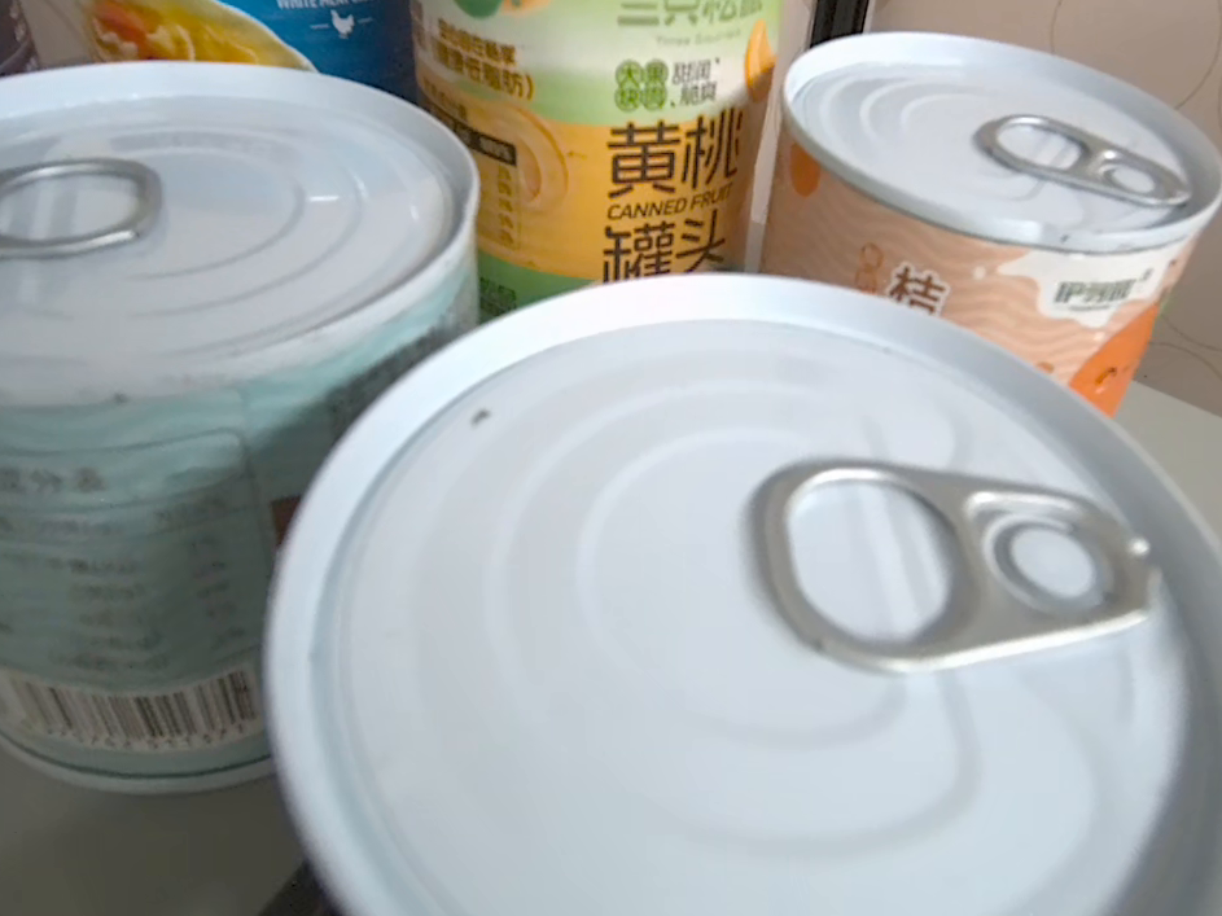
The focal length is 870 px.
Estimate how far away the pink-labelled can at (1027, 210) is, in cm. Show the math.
Physical span ≈ 6.5 cm
Edges: (786, 111), (1180, 274)
Span in the image = √((1180 − 786)² + (274 − 111)²) = 426 px
Depth = focal length × physical span ÷ span in the image = 870 × 6.5 ÷ 426 = 13.3 cm
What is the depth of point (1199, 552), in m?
0.076
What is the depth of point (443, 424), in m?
0.078
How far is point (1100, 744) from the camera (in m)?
0.064
